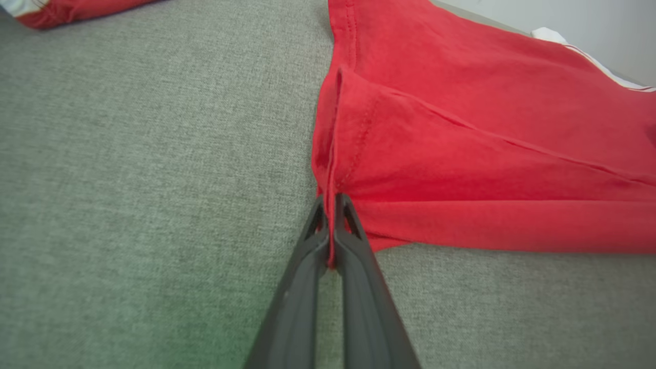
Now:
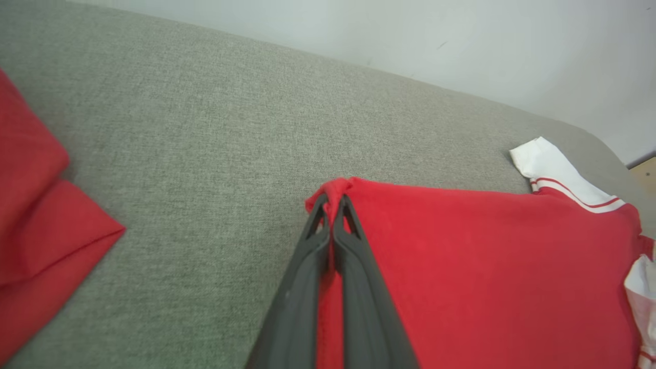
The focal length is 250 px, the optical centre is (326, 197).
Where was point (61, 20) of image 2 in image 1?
out of view
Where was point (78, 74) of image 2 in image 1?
out of view
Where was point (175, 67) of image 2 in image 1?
out of view
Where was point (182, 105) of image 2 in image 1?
out of view
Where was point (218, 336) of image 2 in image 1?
[279, 19]
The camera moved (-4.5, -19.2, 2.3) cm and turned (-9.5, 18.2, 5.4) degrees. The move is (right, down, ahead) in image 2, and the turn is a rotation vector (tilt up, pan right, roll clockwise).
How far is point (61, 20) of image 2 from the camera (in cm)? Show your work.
Same point in image 1: out of view, so can't triangulate
Depth ≈ 14.1 cm
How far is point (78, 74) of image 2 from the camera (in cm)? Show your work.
Same point in image 1: out of view, so can't triangulate
Depth ≈ 12.7 cm
